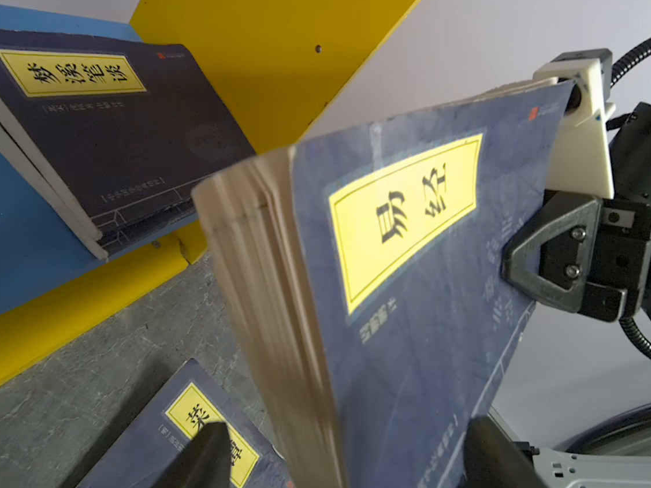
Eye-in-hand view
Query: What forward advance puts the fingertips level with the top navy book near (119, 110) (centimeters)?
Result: 21.8
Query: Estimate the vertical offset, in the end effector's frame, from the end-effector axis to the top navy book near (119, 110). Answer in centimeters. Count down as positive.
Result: -3.0
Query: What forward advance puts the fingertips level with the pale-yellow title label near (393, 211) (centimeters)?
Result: 3.2
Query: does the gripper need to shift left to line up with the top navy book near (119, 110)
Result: Yes.
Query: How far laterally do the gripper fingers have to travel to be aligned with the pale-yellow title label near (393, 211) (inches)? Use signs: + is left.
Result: -0.6
